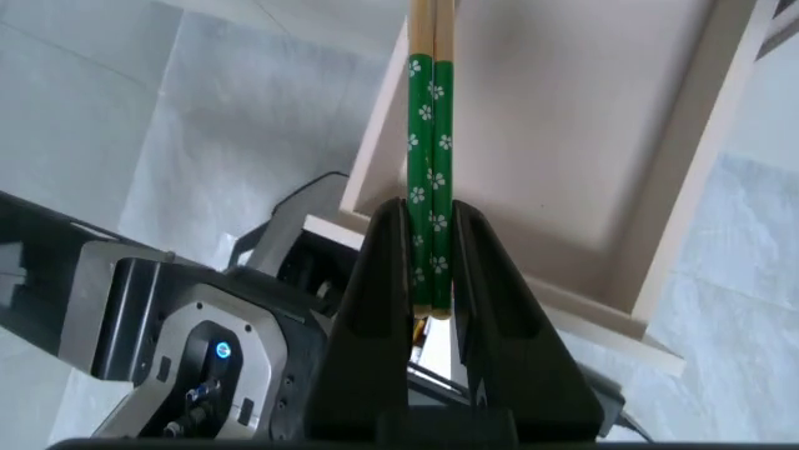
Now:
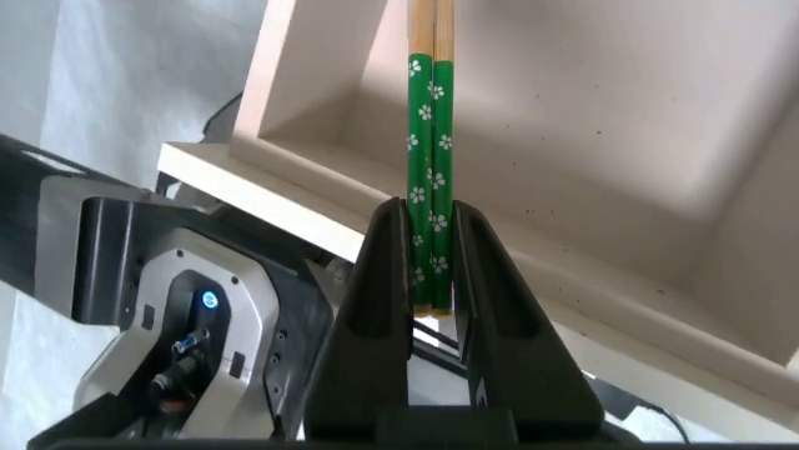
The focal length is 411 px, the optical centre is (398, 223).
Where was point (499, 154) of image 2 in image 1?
[492, 220]
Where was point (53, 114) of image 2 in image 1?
[133, 204]
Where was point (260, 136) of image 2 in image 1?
[354, 210]
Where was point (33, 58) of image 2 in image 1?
[128, 163]
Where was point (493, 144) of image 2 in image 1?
[487, 214]
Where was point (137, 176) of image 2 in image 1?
[199, 252]
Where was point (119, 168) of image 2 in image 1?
[180, 245]
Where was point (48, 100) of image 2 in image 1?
[131, 194]
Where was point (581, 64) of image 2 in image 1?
[536, 165]
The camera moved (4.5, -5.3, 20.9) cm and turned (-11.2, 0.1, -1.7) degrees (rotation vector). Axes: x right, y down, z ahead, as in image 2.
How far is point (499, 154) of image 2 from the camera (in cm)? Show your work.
In image 1: (492, 220)
Lens distortion: small
With the camera's turn undone = (492, 220) rotated by (11.2, -0.1, 1.7) degrees = (494, 141)
Disparity in y = 141 − 154 = -13 px
Pixels from centre = 141 − 223 = -82 px
Depth = (focal length × move down − pixels from centre × move ahead) ÷ disparity = (411 × (-5.3) − (-82) × 20.9) ÷ (-13) = (-2178.3 − (-1713.8)) ÷ (-13) = -464.5 ÷ (-13) = 35.7 cm
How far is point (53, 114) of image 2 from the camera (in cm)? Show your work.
In image 1: (133, 204)
Lens distortion: small
With the camera's turn undone = (133, 204) rotated by (11.2, -0.1, 1.7) degrees = (126, 113)
Disparity in x = 126 − 53 = 73 px
Pixels from centre = 126 − 398 = -272 px
Depth = (focal length × move right − pixels from centre × move ahead) ÷ disparity = (411 × 4.5 − (-272) × 20.9) ÷ 73 = (1849.5 − (-5684.8)) ÷ 73 = 7534.3 ÷ 73 = 103.2 cm
